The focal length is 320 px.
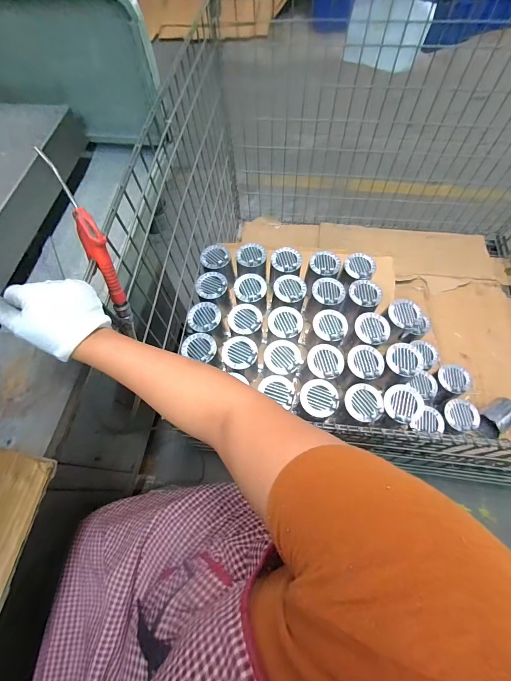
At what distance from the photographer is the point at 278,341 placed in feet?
2.559

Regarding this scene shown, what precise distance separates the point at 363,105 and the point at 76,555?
1357mm

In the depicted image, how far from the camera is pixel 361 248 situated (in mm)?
1341

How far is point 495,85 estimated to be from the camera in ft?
3.004

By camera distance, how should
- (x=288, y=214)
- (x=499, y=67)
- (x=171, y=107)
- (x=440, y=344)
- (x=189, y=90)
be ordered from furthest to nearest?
1. (x=288, y=214)
2. (x=440, y=344)
3. (x=499, y=67)
4. (x=189, y=90)
5. (x=171, y=107)

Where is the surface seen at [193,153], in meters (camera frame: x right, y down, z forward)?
(-0.157, -0.475, 0.809)

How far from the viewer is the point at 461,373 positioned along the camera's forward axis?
0.872 meters

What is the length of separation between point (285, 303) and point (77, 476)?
0.674 meters

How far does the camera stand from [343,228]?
1.398 m

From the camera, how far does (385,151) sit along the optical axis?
3.703 feet

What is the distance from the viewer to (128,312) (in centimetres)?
50.2

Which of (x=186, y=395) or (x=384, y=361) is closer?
(x=186, y=395)

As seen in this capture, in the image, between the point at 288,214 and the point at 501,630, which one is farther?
the point at 288,214

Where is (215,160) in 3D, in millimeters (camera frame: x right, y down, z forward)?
(-124, -557, 982)

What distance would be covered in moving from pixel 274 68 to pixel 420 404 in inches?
40.31

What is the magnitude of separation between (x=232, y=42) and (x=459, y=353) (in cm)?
122.4

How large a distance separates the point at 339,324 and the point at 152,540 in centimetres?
59.3

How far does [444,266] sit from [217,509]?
132.6cm

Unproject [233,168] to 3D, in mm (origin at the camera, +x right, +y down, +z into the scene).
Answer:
(-83, -664, 1228)

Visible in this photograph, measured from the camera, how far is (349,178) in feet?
4.068

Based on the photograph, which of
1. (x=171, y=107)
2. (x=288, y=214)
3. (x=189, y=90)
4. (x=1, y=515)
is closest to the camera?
(x=1, y=515)

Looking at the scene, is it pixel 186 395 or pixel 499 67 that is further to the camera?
pixel 499 67

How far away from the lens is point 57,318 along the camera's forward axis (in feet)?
1.227
